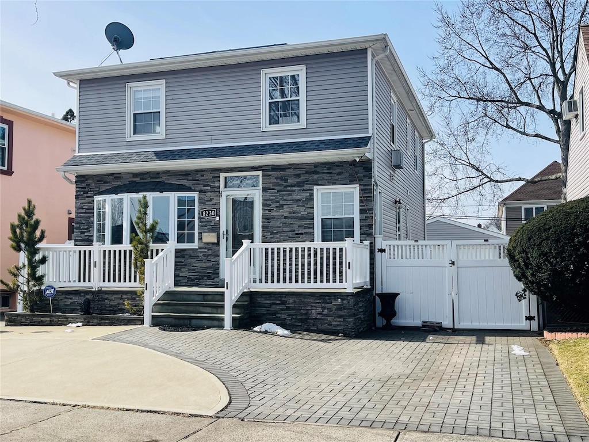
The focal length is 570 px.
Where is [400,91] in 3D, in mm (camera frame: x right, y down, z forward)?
(2898, -3546, 15773)

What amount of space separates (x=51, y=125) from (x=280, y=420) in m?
17.7

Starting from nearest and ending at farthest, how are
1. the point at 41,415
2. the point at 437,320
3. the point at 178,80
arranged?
the point at 41,415 → the point at 437,320 → the point at 178,80

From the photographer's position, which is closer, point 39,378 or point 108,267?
point 39,378

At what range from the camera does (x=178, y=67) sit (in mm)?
13930

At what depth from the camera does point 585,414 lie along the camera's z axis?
534cm

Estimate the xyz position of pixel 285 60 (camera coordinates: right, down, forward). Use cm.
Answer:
(-22, -370, 1323)

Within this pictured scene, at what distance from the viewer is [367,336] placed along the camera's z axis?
34.7ft

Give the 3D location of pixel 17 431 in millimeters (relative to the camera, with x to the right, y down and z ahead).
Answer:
(-2456, 1864, 5094)

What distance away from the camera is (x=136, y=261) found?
12242 millimetres

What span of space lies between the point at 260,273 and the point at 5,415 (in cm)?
686

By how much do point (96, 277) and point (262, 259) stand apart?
153 inches

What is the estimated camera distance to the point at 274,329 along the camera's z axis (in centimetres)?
1051

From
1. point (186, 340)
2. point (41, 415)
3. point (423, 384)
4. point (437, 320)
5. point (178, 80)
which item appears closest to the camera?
point (41, 415)

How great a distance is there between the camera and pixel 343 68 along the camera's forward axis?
12.8 m

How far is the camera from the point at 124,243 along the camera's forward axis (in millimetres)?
13648

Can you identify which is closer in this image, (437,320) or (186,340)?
(186,340)

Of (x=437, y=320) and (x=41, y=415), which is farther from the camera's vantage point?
(x=437, y=320)

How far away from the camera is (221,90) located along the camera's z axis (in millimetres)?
13766

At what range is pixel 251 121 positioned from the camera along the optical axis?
1345 centimetres

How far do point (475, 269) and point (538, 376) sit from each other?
449 centimetres

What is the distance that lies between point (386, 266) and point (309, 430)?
728cm

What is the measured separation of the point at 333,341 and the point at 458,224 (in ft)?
82.3
